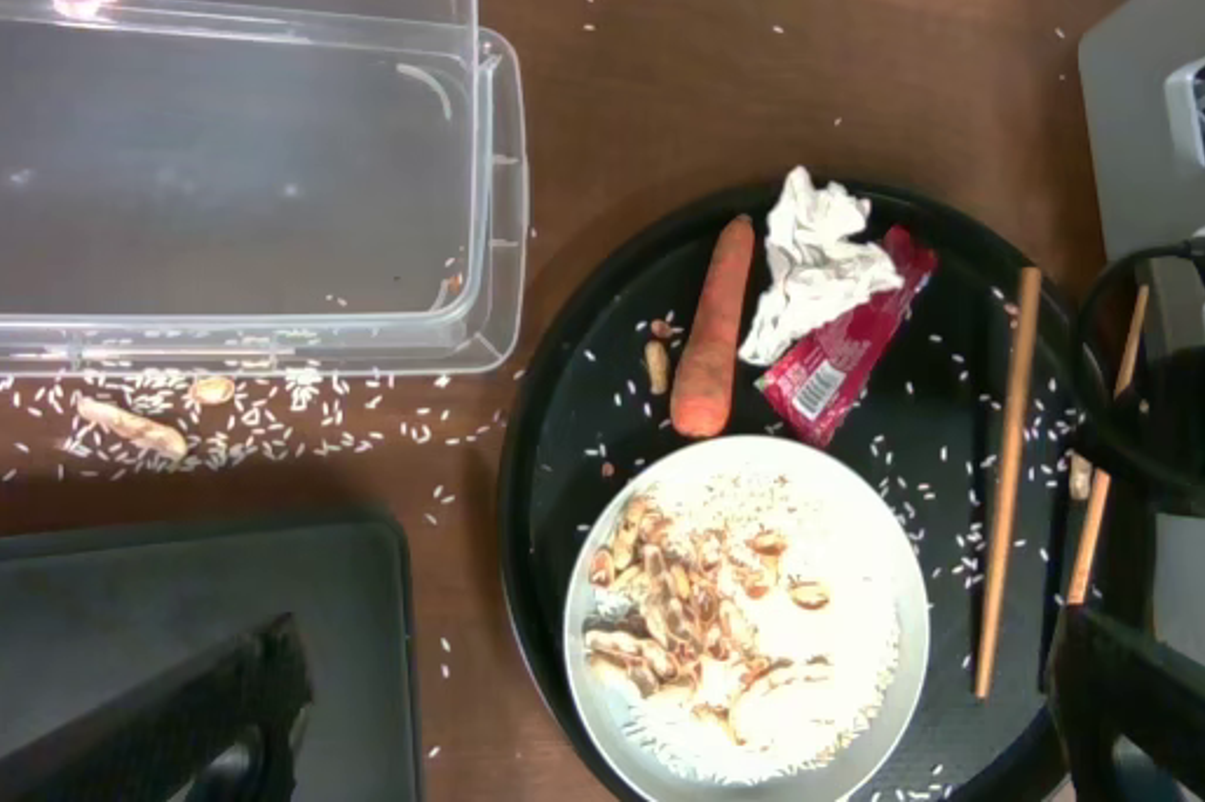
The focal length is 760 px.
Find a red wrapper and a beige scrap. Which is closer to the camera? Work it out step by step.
Red wrapper: pixel (812, 383), depth ≈ 41.5 cm
Beige scrap: pixel (155, 437), depth ≈ 35.3 cm
Compare the depths: 35.3 < 41.5
Closer: beige scrap
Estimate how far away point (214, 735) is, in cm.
7.7
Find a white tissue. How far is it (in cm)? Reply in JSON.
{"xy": [833, 270], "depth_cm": 40.8}
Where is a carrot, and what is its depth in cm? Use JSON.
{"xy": [709, 364], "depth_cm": 38.5}
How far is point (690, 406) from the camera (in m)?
0.381
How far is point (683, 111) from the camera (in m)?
0.441
